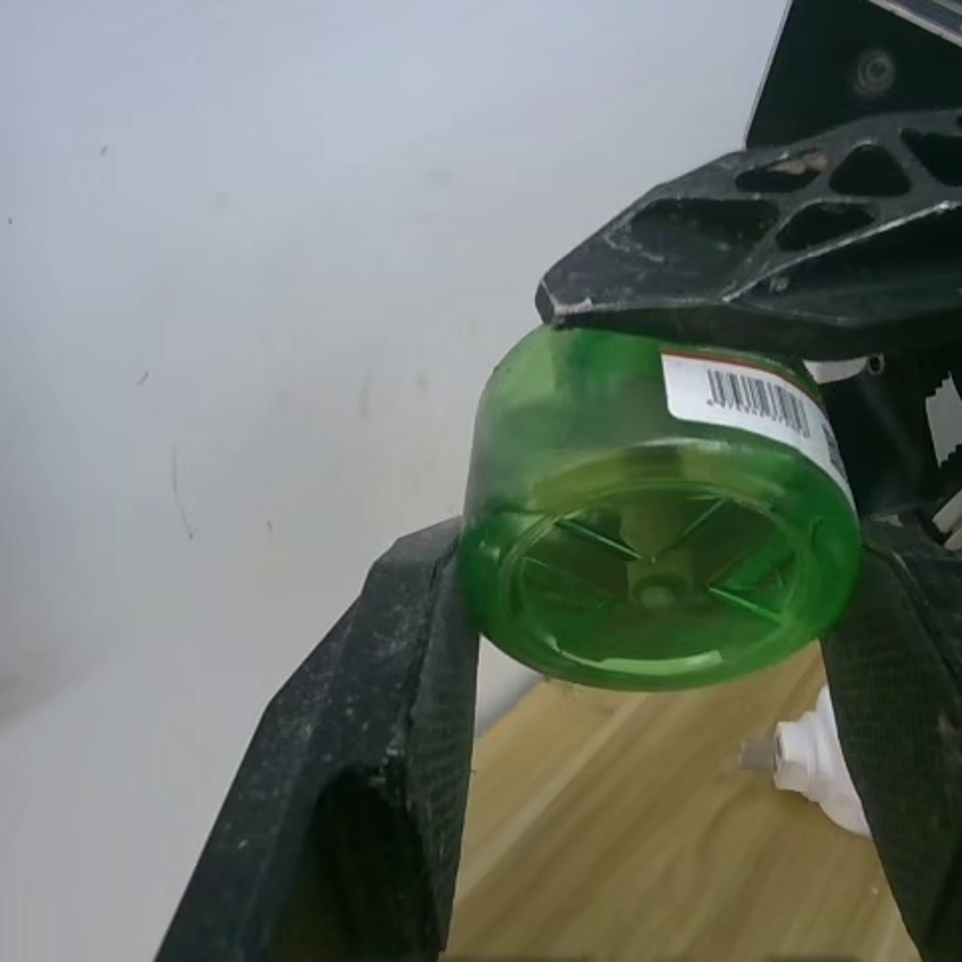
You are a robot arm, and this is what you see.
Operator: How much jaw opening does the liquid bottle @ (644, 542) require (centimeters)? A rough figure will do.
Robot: 4 cm, roughly.
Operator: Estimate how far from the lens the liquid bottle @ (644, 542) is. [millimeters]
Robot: About 82 mm.
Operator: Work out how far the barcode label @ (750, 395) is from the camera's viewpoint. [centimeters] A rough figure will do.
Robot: Somewhere near 8 cm.
